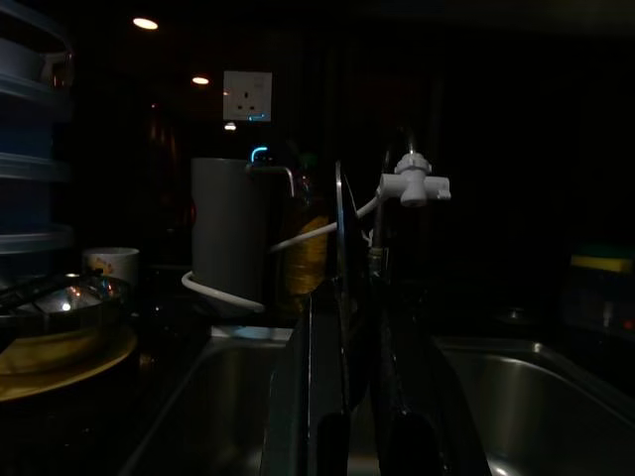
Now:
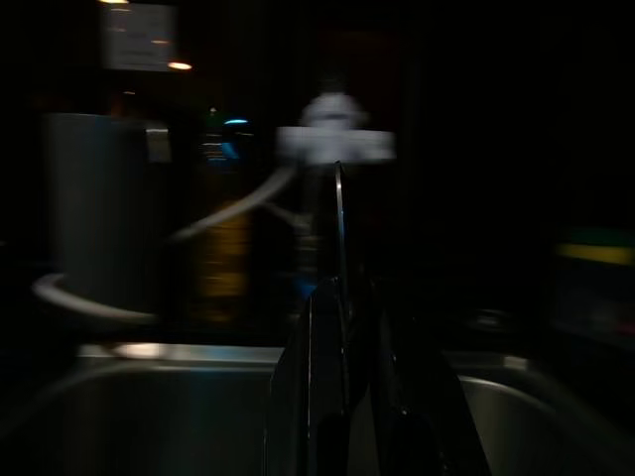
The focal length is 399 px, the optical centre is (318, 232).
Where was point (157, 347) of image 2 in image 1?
[261, 330]
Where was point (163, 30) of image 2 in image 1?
[263, 90]
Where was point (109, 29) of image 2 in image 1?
[226, 90]
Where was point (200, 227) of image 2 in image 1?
[296, 240]
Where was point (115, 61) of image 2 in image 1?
[229, 114]
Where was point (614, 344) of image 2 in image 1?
[617, 336]
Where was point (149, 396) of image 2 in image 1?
[261, 364]
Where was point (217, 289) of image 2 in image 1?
[303, 287]
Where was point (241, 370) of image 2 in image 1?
hidden
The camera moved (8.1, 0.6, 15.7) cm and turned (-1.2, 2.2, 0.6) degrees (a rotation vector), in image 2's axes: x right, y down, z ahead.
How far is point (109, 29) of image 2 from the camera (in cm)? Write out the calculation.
Match in image 1: (226, 90)
Lens distortion: small
Without the rotation = (226, 90) rotated by (1.2, -2.2, -0.6) degrees = (207, 80)
Disparity in x = 207 − 109 = 98 px
Pixels from centre = 207 − 318 = -111 px
Depth = (focal length × move right − pixels from centre × move ahead) / disparity = (399 × 8.1 − (-111) × 15.7) / 98 = (3231.9 − (-1742.7)) / 98 = 4974.6 / 98 = 50.8 cm
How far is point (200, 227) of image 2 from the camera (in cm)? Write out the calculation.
Match in image 1: (296, 240)
Lens distortion: small
Without the rotation = (296, 240) rotated by (1.2, -2.2, -0.6) degrees = (281, 232)
Disparity in x = 281 − 200 = 81 px
Pixels from centre = 281 − 318 = -37 px
Depth = (focal length × move right − pixels from centre × move ahead) / disparity = (399 × 8.1 − (-37) × 15.7) / 81 = (3231.9 − (-580.9)) / 81 = 3812.8 / 81 = 47.1 cm
